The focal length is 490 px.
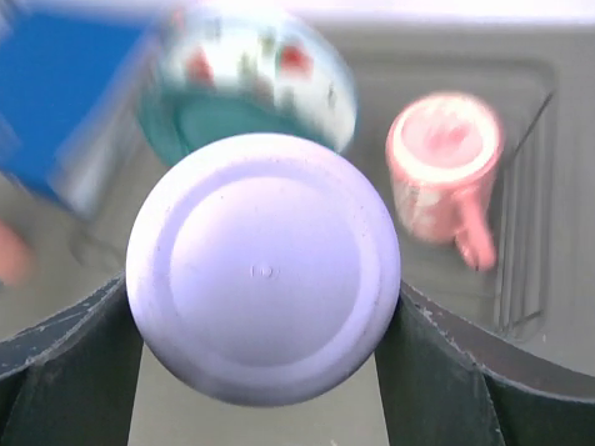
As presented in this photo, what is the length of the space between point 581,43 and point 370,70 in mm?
243

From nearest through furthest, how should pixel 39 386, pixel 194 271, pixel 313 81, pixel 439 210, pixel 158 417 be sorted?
pixel 39 386, pixel 194 271, pixel 439 210, pixel 313 81, pixel 158 417

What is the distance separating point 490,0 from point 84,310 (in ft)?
2.010

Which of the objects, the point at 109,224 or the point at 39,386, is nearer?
the point at 39,386

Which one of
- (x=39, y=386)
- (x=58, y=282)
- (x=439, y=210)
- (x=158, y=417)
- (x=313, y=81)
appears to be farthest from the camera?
(x=58, y=282)

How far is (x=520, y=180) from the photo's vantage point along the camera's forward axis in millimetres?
514

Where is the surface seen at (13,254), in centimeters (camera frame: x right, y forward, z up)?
(-34.9, 58.2, -3.8)

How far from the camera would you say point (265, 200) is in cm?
10.4

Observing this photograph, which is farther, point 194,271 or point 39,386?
point 194,271

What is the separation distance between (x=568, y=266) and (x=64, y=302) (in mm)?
544

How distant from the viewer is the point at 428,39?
2.057 feet

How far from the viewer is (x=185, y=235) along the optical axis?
0.337 ft

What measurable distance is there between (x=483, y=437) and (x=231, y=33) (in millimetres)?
422

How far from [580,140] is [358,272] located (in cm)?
50.8

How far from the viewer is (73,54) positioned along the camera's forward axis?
2.210 feet

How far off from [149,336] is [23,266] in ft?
1.946

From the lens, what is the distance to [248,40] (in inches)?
17.12

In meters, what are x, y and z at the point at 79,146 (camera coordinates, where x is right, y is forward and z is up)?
(-0.267, 0.582, 0.093)

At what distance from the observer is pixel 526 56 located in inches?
22.93

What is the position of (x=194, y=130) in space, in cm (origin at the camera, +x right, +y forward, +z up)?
(-9.9, 46.2, 8.8)

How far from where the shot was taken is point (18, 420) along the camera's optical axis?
0.066 metres

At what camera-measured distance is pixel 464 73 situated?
0.591 m
